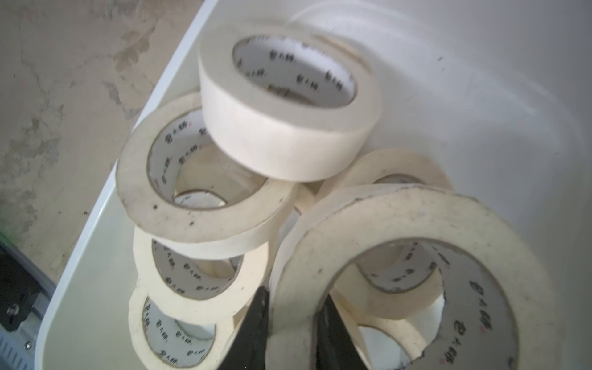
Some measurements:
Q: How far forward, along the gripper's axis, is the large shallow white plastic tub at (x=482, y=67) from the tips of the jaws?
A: Something like 15.5cm.
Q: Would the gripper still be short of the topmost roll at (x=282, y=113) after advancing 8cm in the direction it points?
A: no
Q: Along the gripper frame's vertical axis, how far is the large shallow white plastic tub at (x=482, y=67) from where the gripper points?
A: In the gripper frame, the vertical correction needed to align with the large shallow white plastic tub at (x=482, y=67) is 9.1cm up.
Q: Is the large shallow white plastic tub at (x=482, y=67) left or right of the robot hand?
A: Right for the large shallow white plastic tub at (x=482, y=67).
